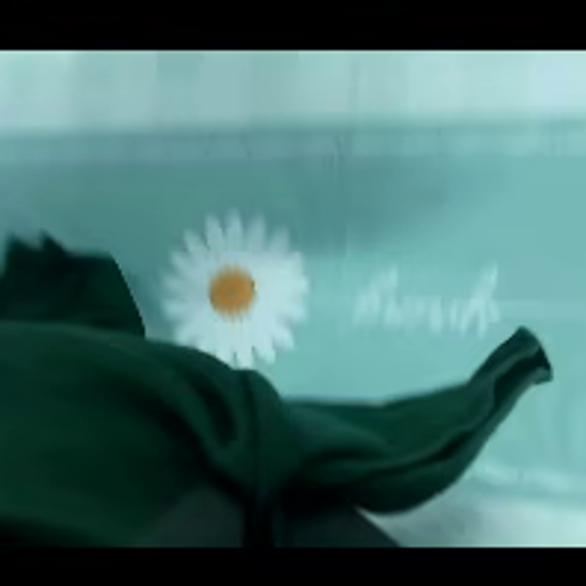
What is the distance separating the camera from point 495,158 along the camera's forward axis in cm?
46.4

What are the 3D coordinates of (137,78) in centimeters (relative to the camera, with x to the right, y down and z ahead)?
(-12.1, -16.7, 53.4)

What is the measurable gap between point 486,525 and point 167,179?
0.338 metres

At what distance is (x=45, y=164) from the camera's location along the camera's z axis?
0.545m

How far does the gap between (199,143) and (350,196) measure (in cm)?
12.3

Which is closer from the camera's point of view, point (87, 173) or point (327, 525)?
point (327, 525)

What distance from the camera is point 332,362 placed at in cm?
48.9

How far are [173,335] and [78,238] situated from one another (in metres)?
0.110

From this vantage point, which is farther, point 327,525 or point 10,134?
point 10,134

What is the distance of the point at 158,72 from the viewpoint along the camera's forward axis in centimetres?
53.0

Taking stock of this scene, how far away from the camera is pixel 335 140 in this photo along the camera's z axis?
19.57 inches

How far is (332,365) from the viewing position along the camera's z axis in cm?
48.9

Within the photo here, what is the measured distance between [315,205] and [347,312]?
8.1 centimetres

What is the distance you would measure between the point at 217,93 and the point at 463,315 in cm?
24.5

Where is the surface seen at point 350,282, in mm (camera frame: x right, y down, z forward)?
(41, -7, 488)

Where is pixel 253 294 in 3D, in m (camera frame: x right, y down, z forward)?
(-0.030, 0.001, 0.505)

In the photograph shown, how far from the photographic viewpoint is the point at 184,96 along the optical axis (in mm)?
524

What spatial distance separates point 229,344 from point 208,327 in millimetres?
21

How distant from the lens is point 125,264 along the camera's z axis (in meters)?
0.524

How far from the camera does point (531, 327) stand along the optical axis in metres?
0.450
